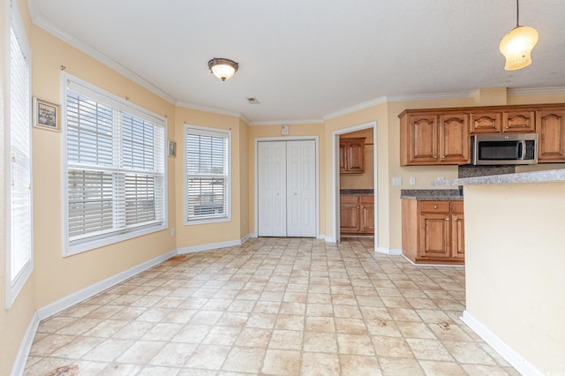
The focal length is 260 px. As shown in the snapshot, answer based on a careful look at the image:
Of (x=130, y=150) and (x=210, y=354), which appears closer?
(x=210, y=354)

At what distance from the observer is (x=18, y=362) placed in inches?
59.9

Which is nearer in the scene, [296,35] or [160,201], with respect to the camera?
[296,35]

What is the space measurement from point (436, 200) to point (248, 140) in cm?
373

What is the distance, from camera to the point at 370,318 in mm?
2121

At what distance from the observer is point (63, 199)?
2.33 metres

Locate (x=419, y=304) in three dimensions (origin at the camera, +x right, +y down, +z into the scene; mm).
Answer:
(1262, 1075, 2355)

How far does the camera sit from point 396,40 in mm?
2508

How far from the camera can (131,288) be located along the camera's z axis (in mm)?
2799

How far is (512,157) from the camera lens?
366 cm

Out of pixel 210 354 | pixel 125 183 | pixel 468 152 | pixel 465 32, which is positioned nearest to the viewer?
pixel 210 354

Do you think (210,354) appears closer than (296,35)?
Yes

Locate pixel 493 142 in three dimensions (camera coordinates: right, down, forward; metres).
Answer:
(3.03, -0.65, 3.67)

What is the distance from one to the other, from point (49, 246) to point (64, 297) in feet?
1.64

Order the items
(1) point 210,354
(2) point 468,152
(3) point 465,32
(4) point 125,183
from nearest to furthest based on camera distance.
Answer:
(1) point 210,354 → (3) point 465,32 → (4) point 125,183 → (2) point 468,152

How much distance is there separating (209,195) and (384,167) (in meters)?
3.07

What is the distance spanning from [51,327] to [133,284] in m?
0.91

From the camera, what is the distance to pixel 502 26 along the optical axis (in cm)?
231

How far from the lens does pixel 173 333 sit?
1920 millimetres

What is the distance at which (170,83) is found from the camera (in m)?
3.54

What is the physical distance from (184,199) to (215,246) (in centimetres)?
102

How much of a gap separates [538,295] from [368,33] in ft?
7.65

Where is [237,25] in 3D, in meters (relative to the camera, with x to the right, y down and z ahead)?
(-0.39, -1.44, 2.26)
